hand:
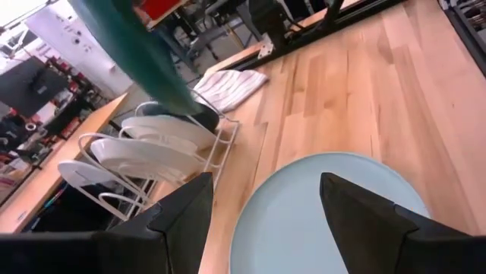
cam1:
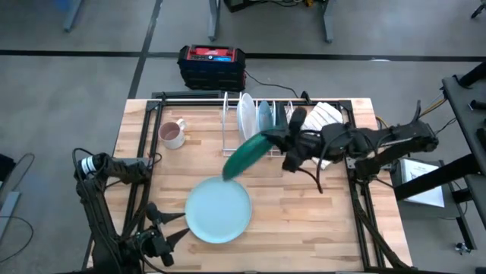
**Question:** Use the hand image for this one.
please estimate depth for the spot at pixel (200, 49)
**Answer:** about 3.694 m

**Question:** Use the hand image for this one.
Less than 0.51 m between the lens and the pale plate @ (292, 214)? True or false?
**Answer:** true

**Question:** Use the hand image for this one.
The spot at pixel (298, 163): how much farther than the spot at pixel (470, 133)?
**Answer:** about 0.130 m

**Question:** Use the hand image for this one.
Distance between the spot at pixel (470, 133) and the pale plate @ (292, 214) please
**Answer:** about 0.256 m

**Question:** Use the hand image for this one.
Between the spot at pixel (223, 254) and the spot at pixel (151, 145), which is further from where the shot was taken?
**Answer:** the spot at pixel (151, 145)

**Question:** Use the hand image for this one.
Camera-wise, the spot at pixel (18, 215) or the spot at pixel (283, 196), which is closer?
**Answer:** the spot at pixel (283, 196)

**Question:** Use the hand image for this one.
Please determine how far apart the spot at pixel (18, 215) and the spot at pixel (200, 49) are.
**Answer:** about 2.921 m

